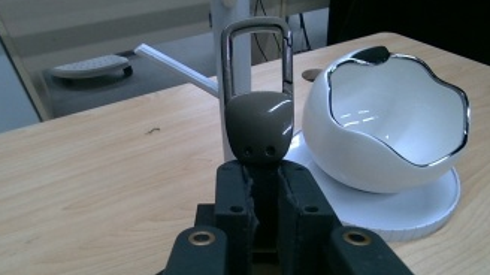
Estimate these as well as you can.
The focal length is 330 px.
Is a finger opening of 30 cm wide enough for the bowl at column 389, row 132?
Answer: yes
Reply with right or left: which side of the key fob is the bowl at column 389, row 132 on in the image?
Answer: right
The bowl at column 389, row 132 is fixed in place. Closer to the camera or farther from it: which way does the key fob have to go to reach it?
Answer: farther
